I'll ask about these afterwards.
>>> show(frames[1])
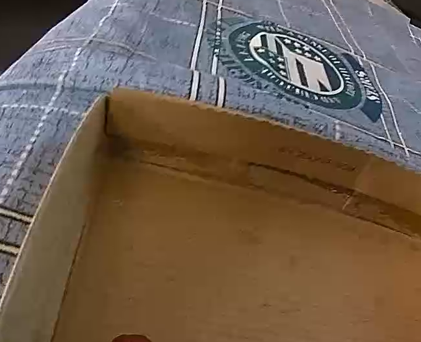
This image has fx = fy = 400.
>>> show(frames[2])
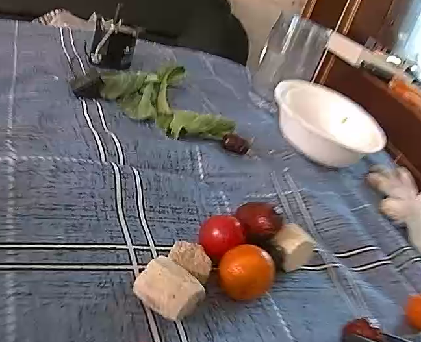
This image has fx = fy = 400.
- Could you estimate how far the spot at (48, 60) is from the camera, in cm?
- 46.4 cm or so.
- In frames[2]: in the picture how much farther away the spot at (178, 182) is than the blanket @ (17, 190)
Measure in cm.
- by 6.7 cm
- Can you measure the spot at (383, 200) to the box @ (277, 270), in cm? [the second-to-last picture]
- 7.6 cm
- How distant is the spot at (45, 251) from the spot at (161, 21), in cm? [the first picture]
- About 23.4 cm.
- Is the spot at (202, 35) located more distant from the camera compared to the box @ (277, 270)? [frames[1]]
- yes
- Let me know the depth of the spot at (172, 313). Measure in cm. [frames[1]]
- 14.0 cm from the camera.
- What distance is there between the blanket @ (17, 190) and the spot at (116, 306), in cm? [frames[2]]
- ~10.2 cm
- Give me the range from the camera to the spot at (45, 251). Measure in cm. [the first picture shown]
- 11.6 cm or so.
